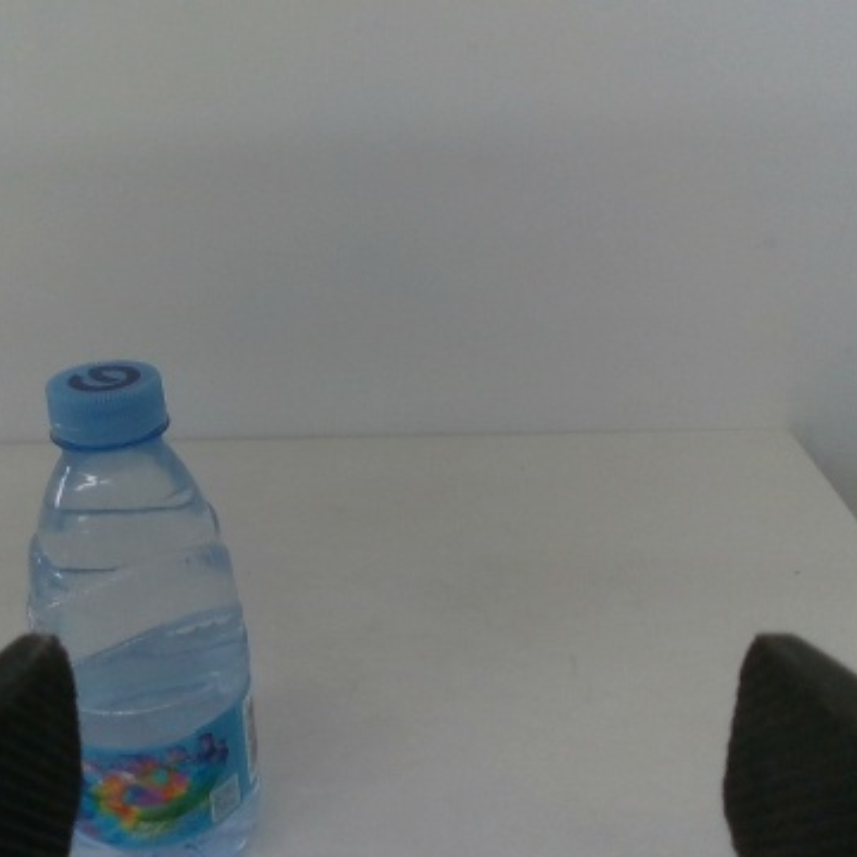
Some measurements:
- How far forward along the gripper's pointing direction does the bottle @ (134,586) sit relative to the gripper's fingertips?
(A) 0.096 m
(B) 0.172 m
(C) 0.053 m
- (B) 0.172 m
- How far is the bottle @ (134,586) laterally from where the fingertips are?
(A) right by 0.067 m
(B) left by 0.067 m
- (B) left by 0.067 m
